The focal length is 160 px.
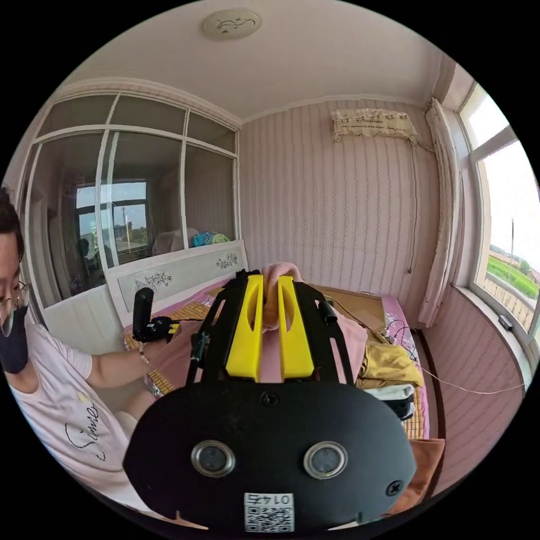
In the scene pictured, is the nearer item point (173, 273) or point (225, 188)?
point (173, 273)

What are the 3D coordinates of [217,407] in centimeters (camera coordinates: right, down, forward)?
(-1.8, 4.4, 4.0)

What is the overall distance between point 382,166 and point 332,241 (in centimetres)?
97.9

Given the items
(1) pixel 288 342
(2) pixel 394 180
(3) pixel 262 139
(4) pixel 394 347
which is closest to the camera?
(1) pixel 288 342

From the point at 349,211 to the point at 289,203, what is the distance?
2.183 feet

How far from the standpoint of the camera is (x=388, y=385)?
35.4 cm

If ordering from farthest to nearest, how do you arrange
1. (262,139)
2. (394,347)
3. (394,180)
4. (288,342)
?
1. (262,139)
2. (394,180)
3. (394,347)
4. (288,342)

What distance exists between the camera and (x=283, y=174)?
1593 millimetres

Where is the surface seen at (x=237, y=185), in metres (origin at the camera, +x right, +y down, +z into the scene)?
(-0.446, -1.200, 1.854)

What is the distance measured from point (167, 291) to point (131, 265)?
16.27 inches

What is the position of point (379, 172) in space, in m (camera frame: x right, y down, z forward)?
(1.076, -1.029, 1.132)

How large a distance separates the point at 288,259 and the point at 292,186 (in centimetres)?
84.7

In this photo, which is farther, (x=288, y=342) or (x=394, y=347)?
(x=394, y=347)

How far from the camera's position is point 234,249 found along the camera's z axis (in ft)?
6.591

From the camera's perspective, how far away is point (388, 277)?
4.544ft

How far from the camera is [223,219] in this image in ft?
6.502

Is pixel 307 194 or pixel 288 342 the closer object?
pixel 288 342

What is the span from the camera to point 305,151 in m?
1.388

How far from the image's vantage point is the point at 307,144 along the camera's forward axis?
4.412 ft

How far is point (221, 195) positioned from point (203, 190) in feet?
0.972

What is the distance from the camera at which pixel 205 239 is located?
176.6 cm

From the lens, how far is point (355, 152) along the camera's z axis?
1.166m

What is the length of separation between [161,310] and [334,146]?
2.364 metres
